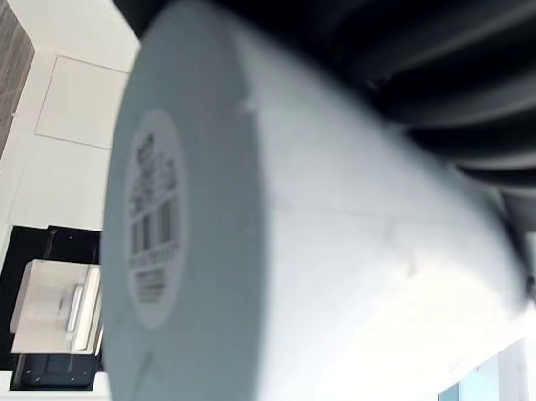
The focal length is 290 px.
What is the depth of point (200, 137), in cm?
5.6
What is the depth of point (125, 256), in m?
0.076
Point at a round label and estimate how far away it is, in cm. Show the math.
Pixel: (155, 175)
Edges: (153, 328), (158, 111)
Size in pixels = √((158 - 153)² + (328 - 111)²) = 217 px
Real size ≈ 5.0 cm
Distance from the camera = focal length × real size / size in pixels = 290 × 5.0 / 217 = 6.7 cm
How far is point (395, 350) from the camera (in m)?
0.059
